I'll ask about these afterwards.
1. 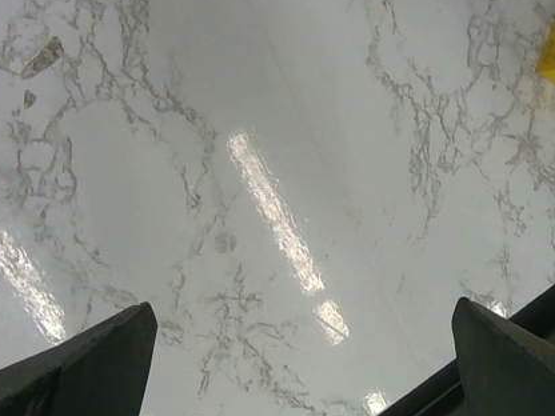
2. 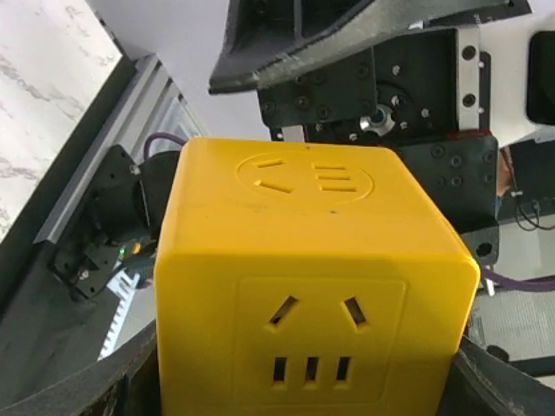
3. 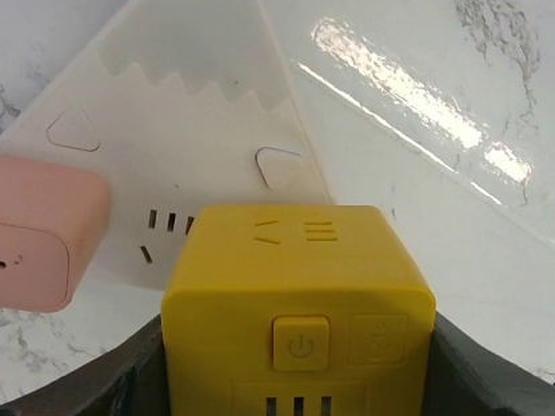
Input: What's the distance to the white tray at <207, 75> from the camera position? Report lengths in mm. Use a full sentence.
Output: The distance from the camera to the white tray at <207, 75> is 165 millimetres.
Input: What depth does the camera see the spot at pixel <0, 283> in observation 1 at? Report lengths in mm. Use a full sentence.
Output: The distance between the lens and the spot at pixel <0, 283> in observation 1 is 278 millimetres.
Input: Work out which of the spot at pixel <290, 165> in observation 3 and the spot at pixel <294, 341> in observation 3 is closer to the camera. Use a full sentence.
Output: Of the spot at pixel <290, 165> in observation 3 and the spot at pixel <294, 341> in observation 3, nearest the camera position is the spot at pixel <294, 341> in observation 3.
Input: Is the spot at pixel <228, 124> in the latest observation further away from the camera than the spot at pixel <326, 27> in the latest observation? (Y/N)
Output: N
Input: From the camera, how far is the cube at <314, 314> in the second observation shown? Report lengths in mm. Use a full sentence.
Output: From where the picture was taken, the cube at <314, 314> in the second observation shown is about 94 millimetres away.
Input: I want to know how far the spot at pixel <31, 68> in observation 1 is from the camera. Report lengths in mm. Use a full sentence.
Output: The scene depth at the spot at pixel <31, 68> in observation 1 is 274 millimetres.
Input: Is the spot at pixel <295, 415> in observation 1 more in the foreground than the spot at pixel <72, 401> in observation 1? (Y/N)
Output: N
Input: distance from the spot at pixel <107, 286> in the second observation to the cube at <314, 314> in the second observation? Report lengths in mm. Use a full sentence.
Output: A string stretched from the spot at pixel <107, 286> in the second observation to the cube at <314, 314> in the second observation would measure 532 millimetres.
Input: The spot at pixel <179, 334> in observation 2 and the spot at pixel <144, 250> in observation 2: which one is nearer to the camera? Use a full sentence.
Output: Of the two, the spot at pixel <179, 334> in observation 2 and the spot at pixel <144, 250> in observation 2, the one nearest the camera is the spot at pixel <179, 334> in observation 2.
